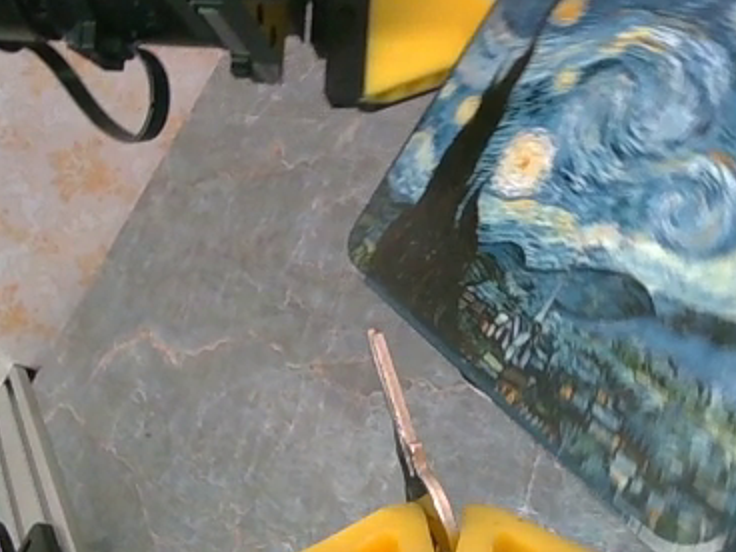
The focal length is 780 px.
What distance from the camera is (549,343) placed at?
201 mm

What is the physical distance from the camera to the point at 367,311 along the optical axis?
0.386 meters

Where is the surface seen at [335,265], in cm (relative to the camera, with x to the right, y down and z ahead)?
(-1.7, -0.6, 42.1)

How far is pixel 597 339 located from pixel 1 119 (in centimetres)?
59.2

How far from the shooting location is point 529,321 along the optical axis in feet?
0.685

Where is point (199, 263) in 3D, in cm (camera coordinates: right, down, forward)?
(-11.2, -0.9, 53.8)

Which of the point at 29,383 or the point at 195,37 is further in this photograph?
the point at 29,383

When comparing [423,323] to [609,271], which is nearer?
[609,271]

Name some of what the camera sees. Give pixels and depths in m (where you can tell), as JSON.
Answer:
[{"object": "box", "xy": [703, 221], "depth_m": 0.180}, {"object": "key", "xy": [409, 451]}]

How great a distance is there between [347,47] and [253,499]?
0.742 feet

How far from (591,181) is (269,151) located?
344 millimetres

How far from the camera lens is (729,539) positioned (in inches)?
5.94

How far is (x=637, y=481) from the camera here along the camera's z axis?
168 mm

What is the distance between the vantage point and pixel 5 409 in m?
0.698

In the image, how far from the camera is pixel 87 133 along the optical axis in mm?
683

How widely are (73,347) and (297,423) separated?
32.0cm

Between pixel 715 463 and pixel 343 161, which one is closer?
pixel 715 463

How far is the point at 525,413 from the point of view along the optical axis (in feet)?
0.650
